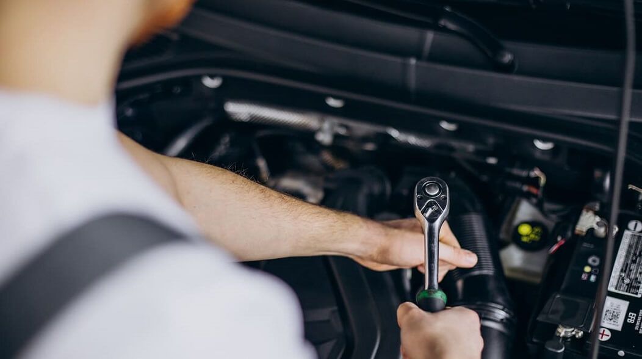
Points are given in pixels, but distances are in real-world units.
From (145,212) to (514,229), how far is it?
813 mm

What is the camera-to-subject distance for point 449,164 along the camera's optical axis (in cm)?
120

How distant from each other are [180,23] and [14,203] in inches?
31.9

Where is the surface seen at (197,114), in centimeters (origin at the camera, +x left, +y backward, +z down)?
(28, -135, -15)

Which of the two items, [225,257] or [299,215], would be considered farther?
[299,215]

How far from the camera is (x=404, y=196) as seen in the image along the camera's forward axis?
1154 millimetres

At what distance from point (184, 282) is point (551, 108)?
0.72 meters

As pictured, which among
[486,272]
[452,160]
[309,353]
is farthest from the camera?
[452,160]

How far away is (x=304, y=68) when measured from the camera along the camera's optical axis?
1155mm

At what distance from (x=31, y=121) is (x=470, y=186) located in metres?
0.88

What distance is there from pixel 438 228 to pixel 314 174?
1.58ft

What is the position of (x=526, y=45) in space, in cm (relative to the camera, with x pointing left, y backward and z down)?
(-34, -101, -22)

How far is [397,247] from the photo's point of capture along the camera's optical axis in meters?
1.01

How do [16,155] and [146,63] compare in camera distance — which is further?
[146,63]

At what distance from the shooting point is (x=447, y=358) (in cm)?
77

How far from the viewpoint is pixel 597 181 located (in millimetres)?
1034

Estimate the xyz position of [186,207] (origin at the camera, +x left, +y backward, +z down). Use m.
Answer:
(0.22, -0.98, 0.05)

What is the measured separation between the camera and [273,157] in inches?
55.6

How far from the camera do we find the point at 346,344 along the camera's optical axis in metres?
0.98

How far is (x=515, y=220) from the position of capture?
1160mm

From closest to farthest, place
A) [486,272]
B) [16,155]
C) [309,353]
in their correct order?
[16,155] < [309,353] < [486,272]

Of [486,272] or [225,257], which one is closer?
[225,257]

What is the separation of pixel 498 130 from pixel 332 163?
0.40 m
